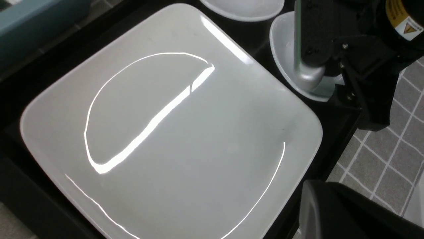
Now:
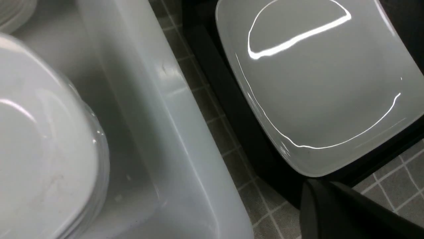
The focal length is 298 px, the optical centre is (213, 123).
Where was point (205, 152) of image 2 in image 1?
out of view
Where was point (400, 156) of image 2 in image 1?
hidden
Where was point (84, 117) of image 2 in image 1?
out of view
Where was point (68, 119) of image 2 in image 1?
out of view
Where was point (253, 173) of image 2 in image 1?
out of view
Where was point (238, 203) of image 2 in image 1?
out of view
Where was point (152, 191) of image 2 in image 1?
out of view
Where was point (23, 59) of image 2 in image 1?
out of view
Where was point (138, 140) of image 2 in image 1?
out of view
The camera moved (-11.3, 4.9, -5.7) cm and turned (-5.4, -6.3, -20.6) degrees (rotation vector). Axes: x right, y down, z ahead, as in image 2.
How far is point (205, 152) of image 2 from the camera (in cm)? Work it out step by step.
Match in image 1: out of view, so can't triangulate
Estimated depth ≈ 17.5 cm
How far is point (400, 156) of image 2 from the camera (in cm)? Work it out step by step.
Match in image 1: hidden, so can't triangulate
Estimated depth ≈ 38.2 cm
